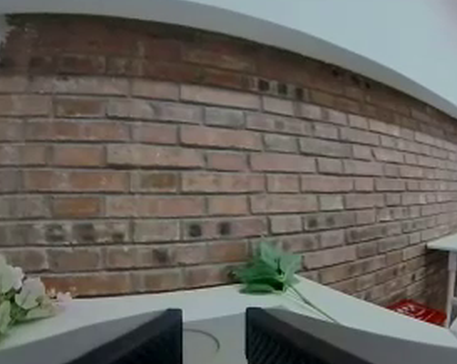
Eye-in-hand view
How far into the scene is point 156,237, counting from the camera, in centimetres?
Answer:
approximately 56.5 centimetres
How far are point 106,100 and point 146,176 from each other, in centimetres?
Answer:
approximately 20.7 centimetres
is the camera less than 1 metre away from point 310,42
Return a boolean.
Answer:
true
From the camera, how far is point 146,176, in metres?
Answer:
approximately 0.570 metres
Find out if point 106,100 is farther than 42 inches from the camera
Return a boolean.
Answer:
false
